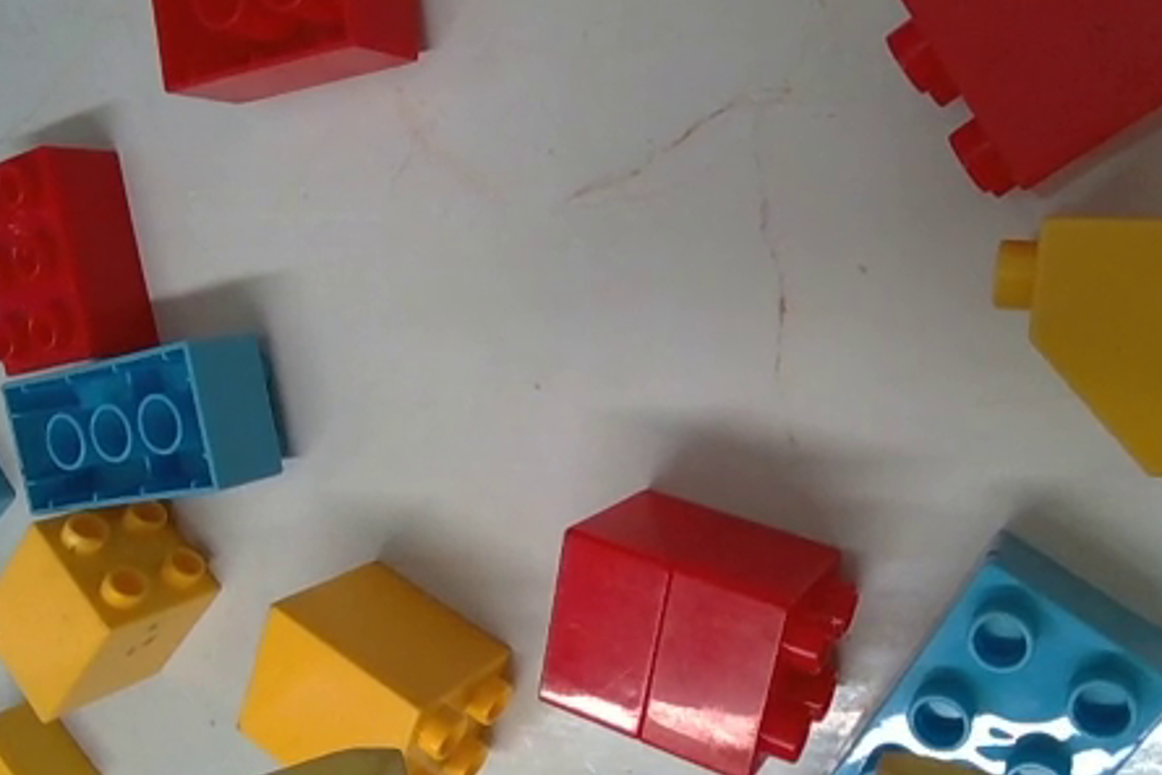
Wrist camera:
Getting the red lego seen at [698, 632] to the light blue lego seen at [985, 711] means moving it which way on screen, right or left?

right

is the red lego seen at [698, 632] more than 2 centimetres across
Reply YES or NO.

YES

